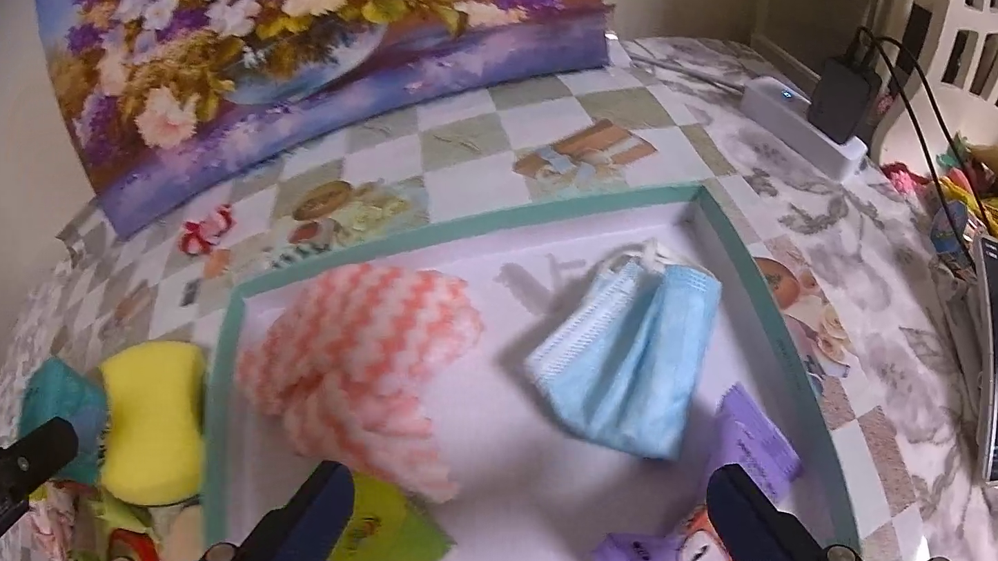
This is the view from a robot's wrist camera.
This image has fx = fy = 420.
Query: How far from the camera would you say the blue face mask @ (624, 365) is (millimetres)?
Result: 177mm.
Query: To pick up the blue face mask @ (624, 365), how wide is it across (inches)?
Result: 2.7in.
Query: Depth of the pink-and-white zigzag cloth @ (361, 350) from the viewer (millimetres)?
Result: 159mm.
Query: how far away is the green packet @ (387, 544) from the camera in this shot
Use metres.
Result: 0.148m.
